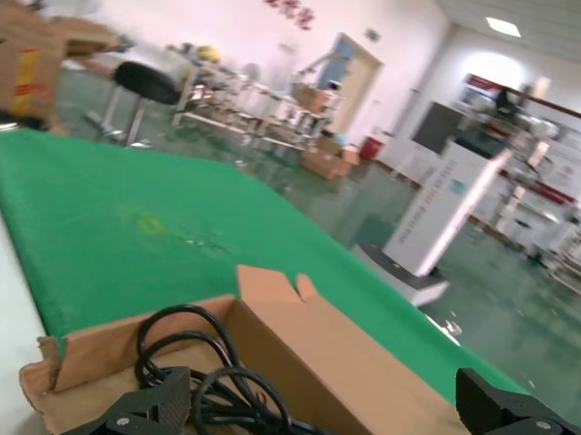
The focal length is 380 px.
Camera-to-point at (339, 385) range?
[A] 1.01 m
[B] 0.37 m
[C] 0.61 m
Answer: B
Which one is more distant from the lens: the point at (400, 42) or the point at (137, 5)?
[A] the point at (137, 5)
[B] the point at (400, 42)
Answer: B
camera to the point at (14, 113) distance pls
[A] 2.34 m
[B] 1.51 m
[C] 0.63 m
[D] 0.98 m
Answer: B
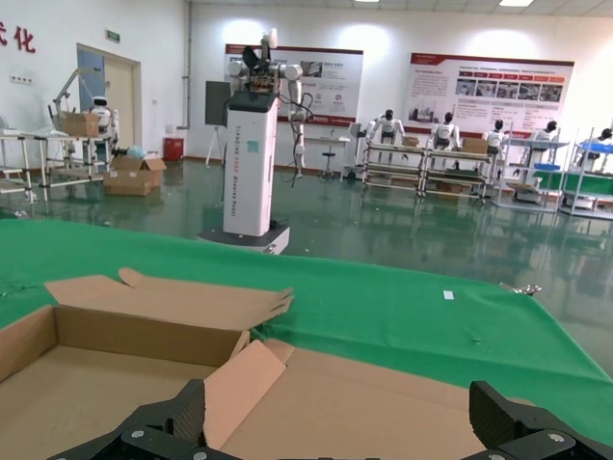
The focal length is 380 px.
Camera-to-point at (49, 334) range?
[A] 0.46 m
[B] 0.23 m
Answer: A
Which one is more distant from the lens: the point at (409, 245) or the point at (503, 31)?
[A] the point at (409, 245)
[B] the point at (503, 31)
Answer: B
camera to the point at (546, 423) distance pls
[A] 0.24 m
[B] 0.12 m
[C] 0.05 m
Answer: B
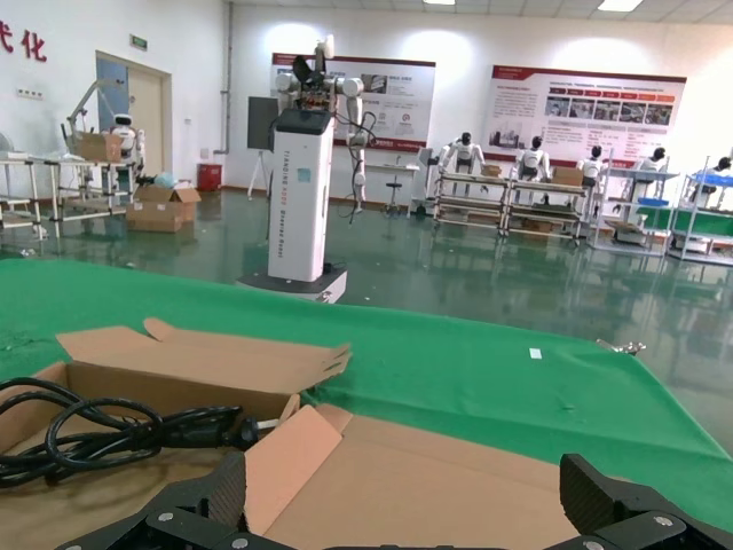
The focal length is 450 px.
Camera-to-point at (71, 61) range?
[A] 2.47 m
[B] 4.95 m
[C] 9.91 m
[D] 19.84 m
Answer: B
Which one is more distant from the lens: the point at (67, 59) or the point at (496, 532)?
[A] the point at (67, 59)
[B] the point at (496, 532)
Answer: A
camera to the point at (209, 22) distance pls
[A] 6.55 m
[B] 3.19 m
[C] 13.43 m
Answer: A
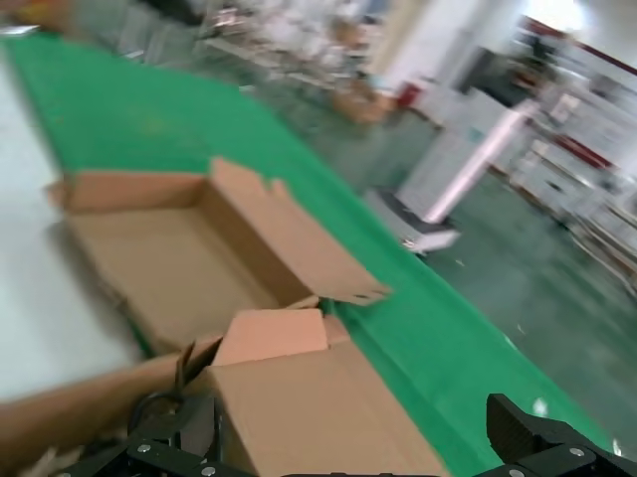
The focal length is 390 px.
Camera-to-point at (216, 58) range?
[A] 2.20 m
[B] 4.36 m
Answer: B
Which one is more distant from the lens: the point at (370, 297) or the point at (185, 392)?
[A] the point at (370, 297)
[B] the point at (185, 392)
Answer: A
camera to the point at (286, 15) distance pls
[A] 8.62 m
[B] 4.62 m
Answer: B
